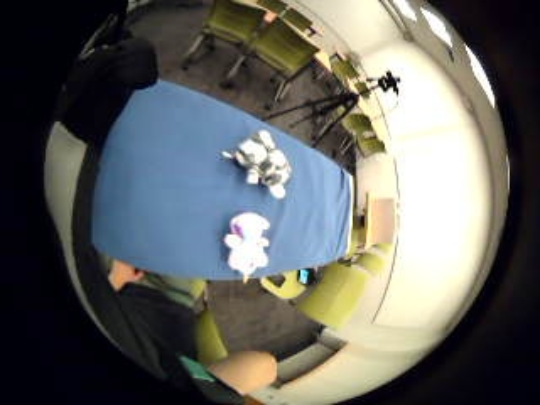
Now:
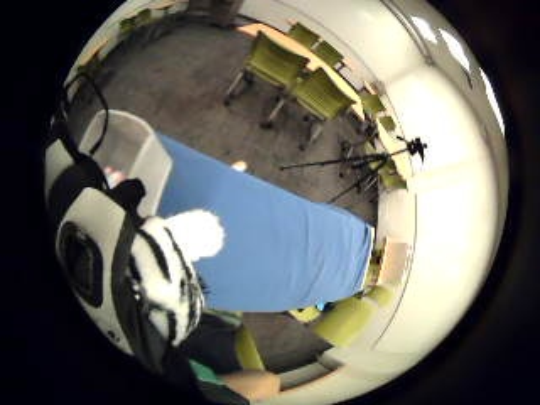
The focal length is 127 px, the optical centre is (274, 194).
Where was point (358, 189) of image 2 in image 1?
[333, 154]
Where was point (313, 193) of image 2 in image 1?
hidden
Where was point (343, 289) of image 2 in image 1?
[323, 247]
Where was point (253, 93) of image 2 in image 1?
[214, 57]
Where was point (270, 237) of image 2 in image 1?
[196, 148]
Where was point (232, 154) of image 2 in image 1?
hidden
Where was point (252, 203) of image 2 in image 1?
[173, 108]
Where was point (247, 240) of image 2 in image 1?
[160, 150]
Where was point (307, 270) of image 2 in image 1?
[264, 209]
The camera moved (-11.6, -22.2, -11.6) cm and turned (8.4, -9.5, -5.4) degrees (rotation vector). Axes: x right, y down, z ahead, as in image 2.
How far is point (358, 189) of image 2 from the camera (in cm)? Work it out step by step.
In image 1: (333, 154)
Lens distortion: too large to triangulate
Estimated depth ≈ 212.6 cm
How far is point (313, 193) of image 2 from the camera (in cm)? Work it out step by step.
In image 1: hidden, so can't triangulate
Estimated depth ≈ 152.7 cm
